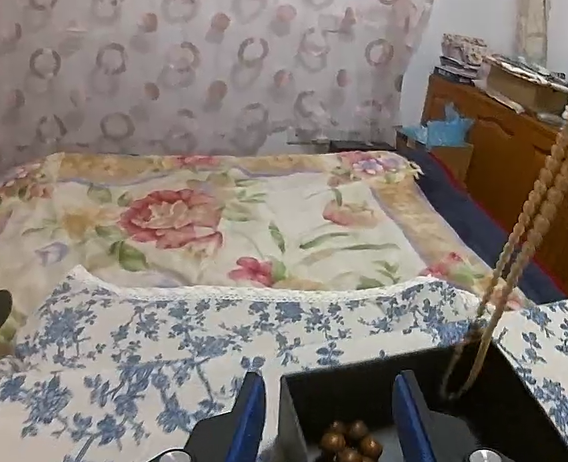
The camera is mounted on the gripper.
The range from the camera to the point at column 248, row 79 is 185.1cm.
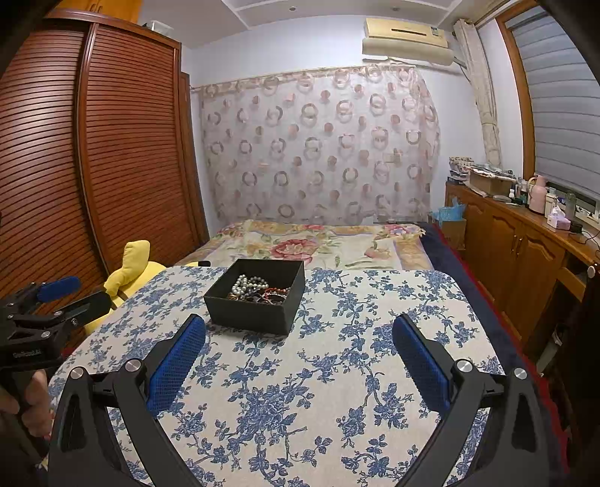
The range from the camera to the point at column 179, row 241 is 125.4cm.
